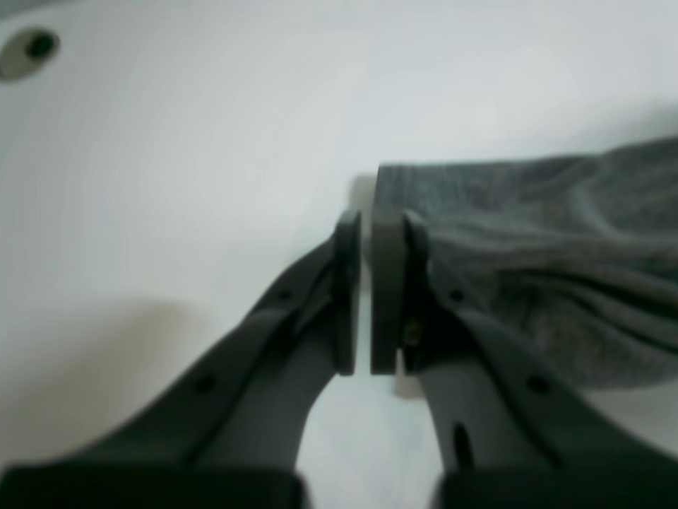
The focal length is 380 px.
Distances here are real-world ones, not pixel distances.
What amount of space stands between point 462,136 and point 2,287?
320mm

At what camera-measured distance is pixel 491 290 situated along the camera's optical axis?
18.9 centimetres

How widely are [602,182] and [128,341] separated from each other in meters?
0.29

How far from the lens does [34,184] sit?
30.9cm

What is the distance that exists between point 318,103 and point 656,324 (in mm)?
248

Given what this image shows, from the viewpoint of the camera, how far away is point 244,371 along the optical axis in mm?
65

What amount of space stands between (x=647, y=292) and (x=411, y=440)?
0.435 feet

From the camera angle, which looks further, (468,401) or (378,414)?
(378,414)

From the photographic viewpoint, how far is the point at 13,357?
247mm

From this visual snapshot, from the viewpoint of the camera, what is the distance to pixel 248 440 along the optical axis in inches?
2.51

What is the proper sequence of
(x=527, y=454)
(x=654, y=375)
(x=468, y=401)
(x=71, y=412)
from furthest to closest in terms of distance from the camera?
1. (x=71, y=412)
2. (x=654, y=375)
3. (x=468, y=401)
4. (x=527, y=454)

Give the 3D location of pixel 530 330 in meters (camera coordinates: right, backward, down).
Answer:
(0.091, -0.175, 0.036)

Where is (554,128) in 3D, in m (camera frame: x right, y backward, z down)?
(0.140, -0.237, -0.082)

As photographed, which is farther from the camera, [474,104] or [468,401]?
[474,104]

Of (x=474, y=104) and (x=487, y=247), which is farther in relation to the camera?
(x=474, y=104)

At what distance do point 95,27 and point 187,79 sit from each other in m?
0.14

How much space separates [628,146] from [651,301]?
0.10 m

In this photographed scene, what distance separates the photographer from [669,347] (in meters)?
0.16

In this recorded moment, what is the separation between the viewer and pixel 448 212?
8.59 inches

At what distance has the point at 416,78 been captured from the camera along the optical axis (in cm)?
27.9

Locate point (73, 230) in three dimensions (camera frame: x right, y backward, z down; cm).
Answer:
(-18.1, -28.1, -1.6)

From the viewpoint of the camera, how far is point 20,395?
0.23 m

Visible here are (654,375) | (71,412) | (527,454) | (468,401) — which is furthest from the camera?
(71,412)
